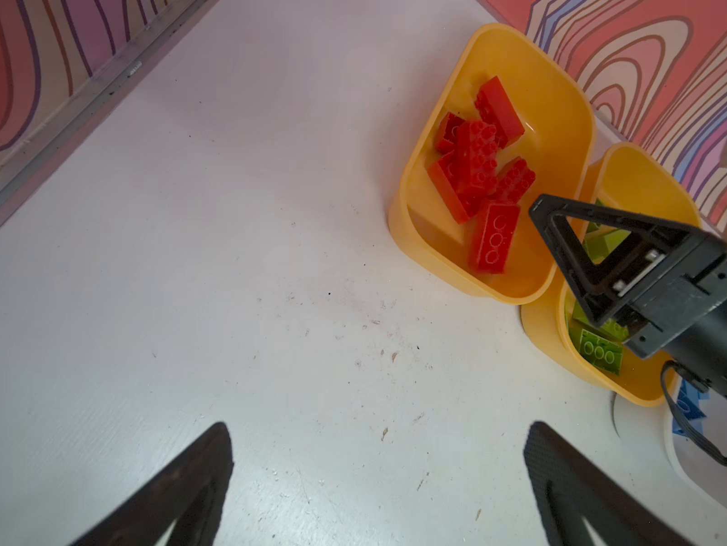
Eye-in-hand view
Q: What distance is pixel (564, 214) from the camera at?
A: About 0.183 meters
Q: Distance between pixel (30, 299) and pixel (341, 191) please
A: About 0.244 meters
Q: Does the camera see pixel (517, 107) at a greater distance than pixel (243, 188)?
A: Yes
